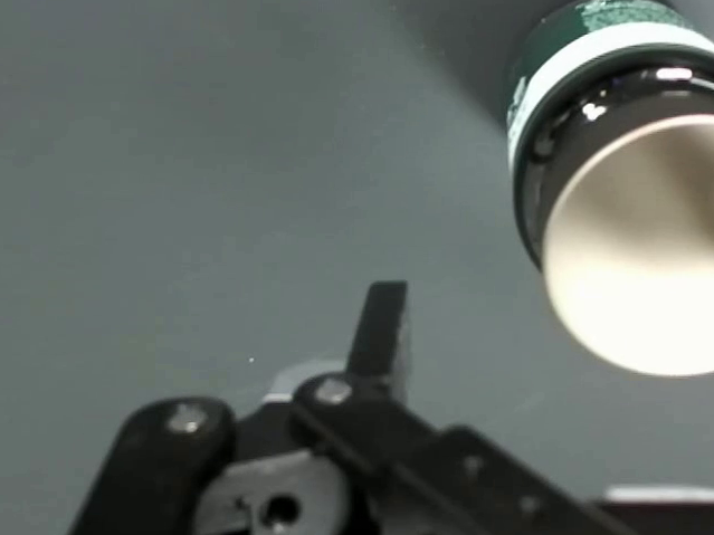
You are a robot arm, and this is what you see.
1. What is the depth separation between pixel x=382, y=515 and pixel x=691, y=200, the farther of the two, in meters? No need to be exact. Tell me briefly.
Looks like 0.05 m.
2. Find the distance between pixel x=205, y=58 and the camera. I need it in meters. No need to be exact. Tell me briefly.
Roughly 0.27 m.
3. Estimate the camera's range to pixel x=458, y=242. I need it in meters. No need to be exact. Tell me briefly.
Estimated at 0.29 m.
